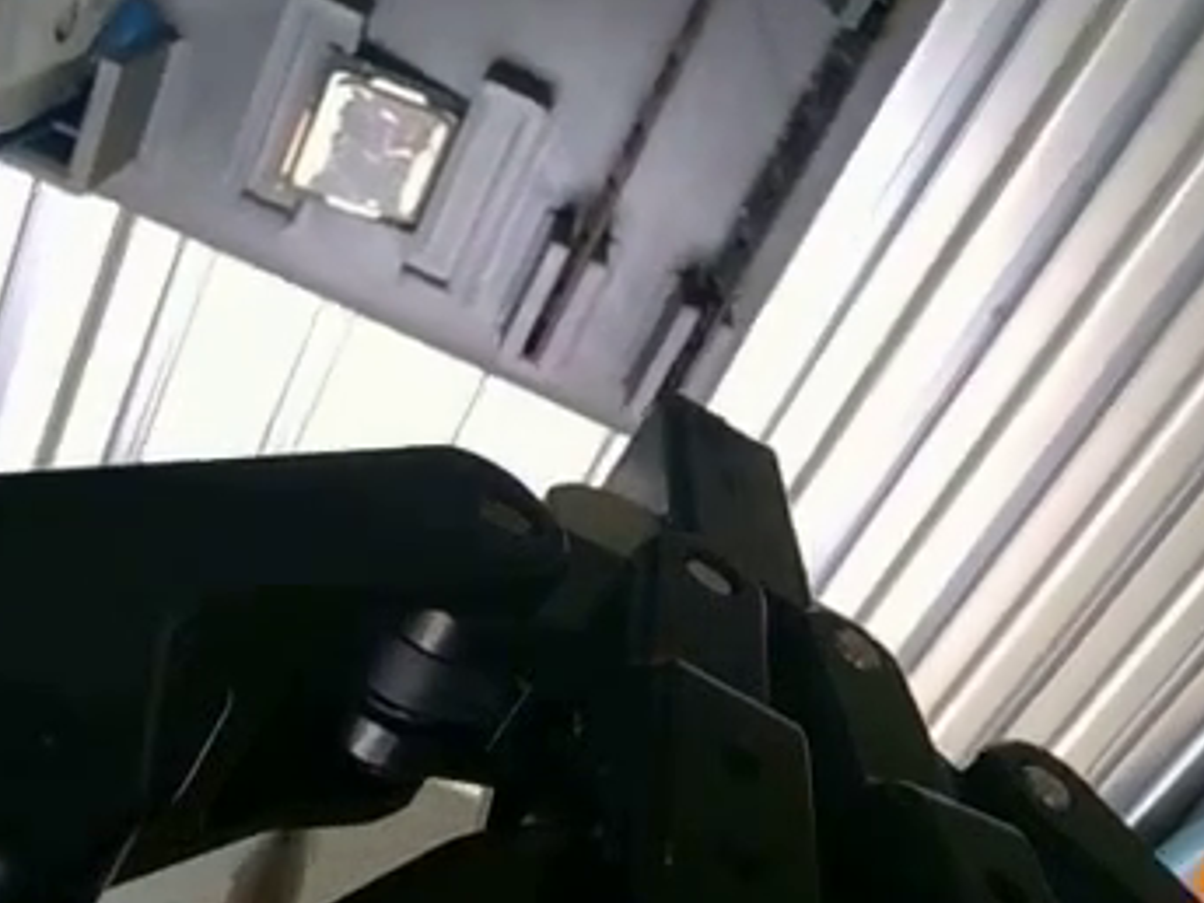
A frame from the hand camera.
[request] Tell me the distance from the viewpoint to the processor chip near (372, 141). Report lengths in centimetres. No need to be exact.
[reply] 33 cm
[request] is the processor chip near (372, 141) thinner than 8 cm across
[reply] yes
